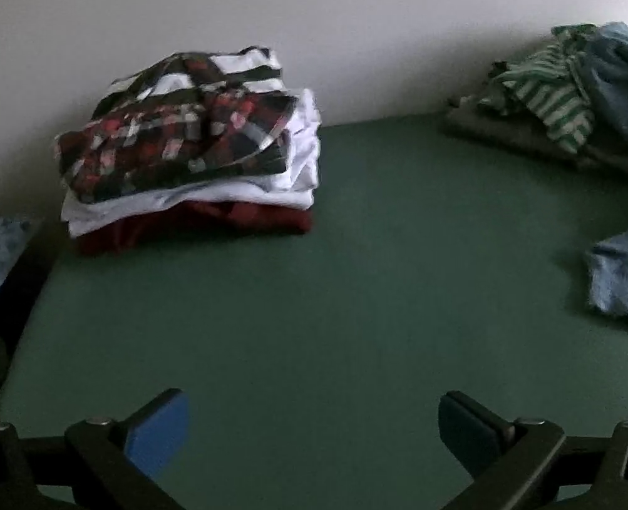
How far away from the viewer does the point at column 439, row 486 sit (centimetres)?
Maybe 24.6 cm.
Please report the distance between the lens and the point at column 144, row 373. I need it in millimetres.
Around 336 mm.
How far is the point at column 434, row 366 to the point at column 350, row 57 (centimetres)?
~40.4 cm
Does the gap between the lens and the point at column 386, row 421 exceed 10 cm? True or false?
True
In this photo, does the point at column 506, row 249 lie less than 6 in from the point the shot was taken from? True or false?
False
